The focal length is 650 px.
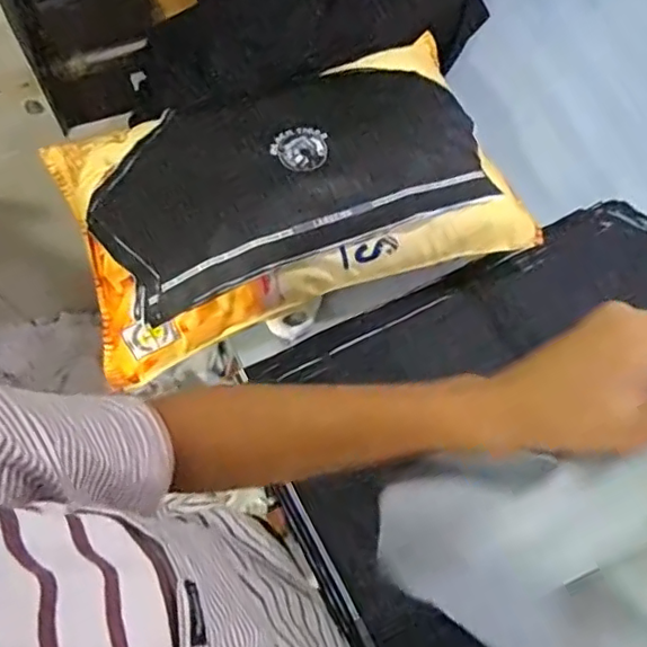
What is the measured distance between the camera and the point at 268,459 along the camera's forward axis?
0.374 meters

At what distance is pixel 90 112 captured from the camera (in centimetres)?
97.9

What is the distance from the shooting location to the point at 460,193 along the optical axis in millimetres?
711

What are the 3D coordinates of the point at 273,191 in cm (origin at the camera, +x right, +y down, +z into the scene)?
(-5.4, -14.2, 69.1)

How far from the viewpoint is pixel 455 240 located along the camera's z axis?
731 mm

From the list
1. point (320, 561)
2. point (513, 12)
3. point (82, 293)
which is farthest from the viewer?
point (82, 293)

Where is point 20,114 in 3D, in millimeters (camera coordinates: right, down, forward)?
(-431, -298, 920)

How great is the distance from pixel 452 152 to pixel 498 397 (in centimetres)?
47.3

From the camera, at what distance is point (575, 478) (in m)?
0.299

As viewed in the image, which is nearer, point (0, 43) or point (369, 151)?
point (369, 151)

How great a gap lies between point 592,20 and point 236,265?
2.309ft

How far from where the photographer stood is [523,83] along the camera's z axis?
994mm

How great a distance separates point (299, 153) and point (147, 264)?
0.203 meters

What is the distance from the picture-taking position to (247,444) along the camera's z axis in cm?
37.1

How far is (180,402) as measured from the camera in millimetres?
391

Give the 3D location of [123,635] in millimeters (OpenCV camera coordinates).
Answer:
(-70, 108, 225)

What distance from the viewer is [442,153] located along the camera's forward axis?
0.718m

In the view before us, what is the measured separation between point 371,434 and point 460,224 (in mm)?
437

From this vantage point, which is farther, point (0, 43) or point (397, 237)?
point (0, 43)

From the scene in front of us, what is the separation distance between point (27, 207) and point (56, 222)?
5.7 centimetres

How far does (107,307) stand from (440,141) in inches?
16.31

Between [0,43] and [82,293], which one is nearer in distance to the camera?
[0,43]

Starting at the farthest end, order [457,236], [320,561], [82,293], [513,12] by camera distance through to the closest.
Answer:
[82,293]
[513,12]
[457,236]
[320,561]
